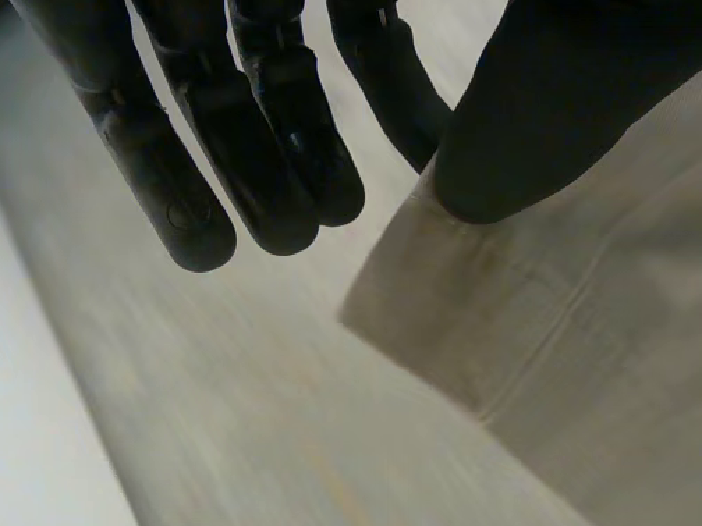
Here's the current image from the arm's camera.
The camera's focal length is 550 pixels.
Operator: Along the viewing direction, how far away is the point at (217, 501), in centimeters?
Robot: 64.6 cm from the camera.
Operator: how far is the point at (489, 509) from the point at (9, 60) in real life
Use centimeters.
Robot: Roughly 115.4 cm in a straight line.
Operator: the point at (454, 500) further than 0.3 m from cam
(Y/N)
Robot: Y
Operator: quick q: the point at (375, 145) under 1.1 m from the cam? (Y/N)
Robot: Y
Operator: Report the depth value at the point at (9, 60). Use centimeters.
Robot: Estimated at 105.4 cm.
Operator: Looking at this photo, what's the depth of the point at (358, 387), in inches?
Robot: That's 25.7 in.
